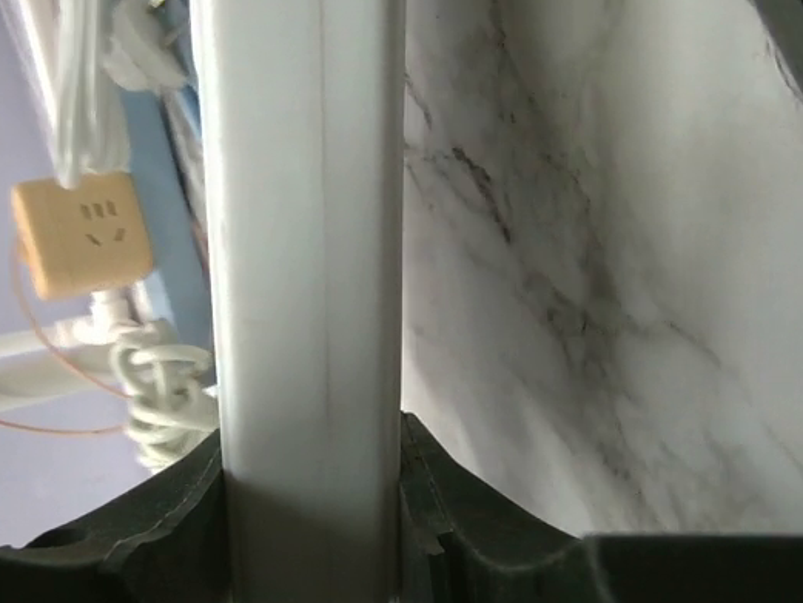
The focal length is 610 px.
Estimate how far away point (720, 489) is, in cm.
12.1
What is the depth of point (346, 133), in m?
0.089
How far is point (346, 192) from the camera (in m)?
0.091
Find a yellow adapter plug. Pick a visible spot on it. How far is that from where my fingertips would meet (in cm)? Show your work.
Where the fingertips would meet: at (328, 429), depth: about 14.9 cm
Yellow adapter plug: at (83, 233), depth: about 30.6 cm
Forward = object depth - fingertip depth = 30.6 - 14.9 = 15.7 cm
Right of the fingertips: about -13.1 cm
Down from the fingertips: about -7.9 cm
Distance = sqrt(forward^2 + right^2 + down^2) = sqrt(15.7^2 + (-13.1)^2 + (-7.9)^2) = 21.9 cm
